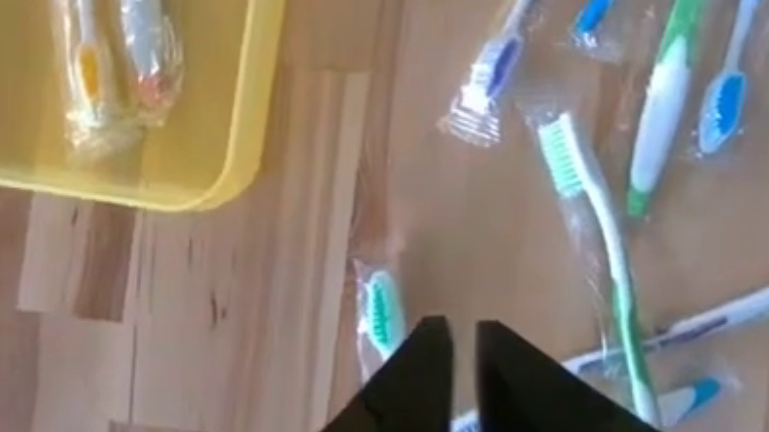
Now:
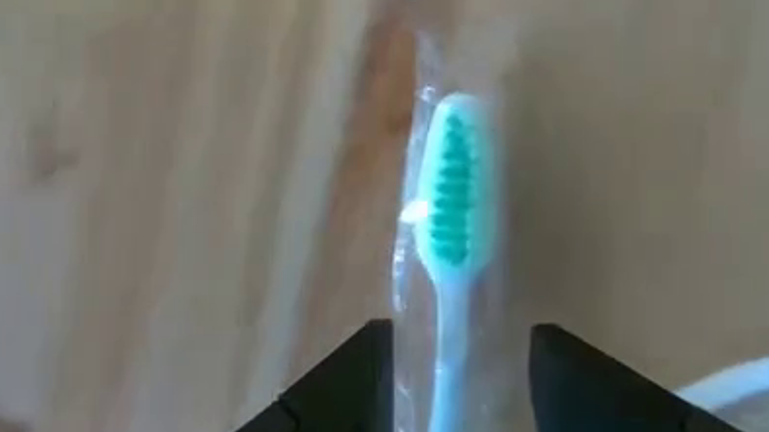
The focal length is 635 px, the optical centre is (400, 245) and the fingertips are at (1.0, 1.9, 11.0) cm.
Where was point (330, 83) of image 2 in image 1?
[334, 268]
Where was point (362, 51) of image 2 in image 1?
[345, 252]
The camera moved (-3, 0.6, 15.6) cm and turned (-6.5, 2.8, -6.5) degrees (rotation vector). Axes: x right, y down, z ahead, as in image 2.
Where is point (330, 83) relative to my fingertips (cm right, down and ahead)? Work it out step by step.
In image 1: (334, 268)
Lens distortion: small
Without the rotation = (334, 268) rotated by (6.5, -2.8, 6.5) degrees = (304, 186)
Parallax in y = 186 - 83 = 103 px
Pixels from centre = 186 - 245 = -59 px
Depth = (focal length × move down - pixels from centre × move ahead) / parallax = (635 × 0.6 - (-59) × 15.6) / 103 = (381 - (-920.4)) / 103 = 1301.4 / 103 = 12.6 cm
Right of the camera = (x - centre x) × depth / focal length = (330 - 400) × 12.6 / 635 = -1.4 cm
Down from the camera = (y - centre y) × depth / focal length = (83 - 245) × 12.6 / 635 = -3.2 cm
From the fingertips = (right, down, depth) - fingertips = (-1.4, -3.2, 12.6) - (1.0, 1.9, 11.0) = (-2.4, -5.1, 1.6) cm
Between the fingers? no
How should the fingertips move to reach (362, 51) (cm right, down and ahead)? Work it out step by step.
In image 1: (345, 252)
Lens distortion: small
Without the rotation = (345, 252) rotated by (6.5, -2.8, 6.5) degrees = (317, 172)
Parallax in y = 172 - 51 = 121 px
Pixels from centre = 172 - 245 = -73 px
Depth = (focal length × move down - pixels from centre × move ahead) / parallax = (635 × 0.6 - (-73) × 15.6) / 121 = (381 - (-1138.8)) / 121 = 1519.8 / 121 = 12.6 cm
Right of the camera = (x - centre x) × depth / focal length = (362 - 400) × 12.6 / 635 = -0.8 cm
Down from the camera = (y - centre y) × depth / focal length = (51 - 245) × 12.6 / 635 = -3.8 cm
From the fingertips = (right, down, depth) - fingertips = (-0.8, -3.8, 12.6) - (1.0, 1.9, 11.0) = (-1.8, -5.7, 1.6) cm
Between the fingers? no
